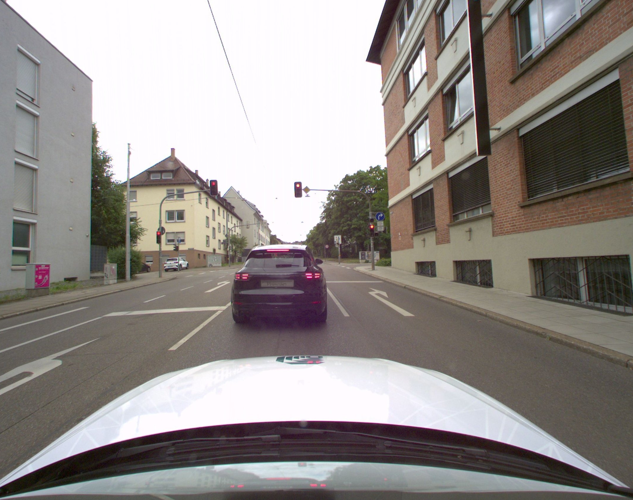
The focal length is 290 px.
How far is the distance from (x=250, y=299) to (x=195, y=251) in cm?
3460

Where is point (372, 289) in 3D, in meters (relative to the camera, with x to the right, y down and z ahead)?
(2.10, 1.48, 11.22)

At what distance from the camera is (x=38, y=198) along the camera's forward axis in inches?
527

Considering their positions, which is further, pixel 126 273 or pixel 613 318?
pixel 126 273

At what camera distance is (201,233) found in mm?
38993

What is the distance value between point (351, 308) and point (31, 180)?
1690 cm

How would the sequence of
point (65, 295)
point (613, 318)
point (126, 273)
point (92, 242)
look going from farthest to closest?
point (92, 242)
point (126, 273)
point (65, 295)
point (613, 318)

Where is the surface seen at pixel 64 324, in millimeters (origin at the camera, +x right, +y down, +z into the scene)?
(-5986, 1743, 6354)

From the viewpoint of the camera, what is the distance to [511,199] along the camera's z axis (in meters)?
9.07

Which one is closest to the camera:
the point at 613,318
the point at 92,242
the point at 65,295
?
the point at 613,318

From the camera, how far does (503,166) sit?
936 centimetres

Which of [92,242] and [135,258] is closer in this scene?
[135,258]

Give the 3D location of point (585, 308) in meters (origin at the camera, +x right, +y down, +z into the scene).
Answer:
(5.76, 1.24, 6.65)

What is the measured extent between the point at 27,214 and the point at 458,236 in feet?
64.3

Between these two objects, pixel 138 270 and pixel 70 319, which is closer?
pixel 70 319

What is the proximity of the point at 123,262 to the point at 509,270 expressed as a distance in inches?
763

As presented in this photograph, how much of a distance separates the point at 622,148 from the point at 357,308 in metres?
6.23

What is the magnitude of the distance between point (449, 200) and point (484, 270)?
3445 mm

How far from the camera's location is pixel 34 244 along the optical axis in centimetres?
1318

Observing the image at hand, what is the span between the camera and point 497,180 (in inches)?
378

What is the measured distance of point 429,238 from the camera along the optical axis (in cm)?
1442

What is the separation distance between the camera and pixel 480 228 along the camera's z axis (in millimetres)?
10541

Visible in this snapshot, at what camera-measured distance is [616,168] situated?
6.38 meters
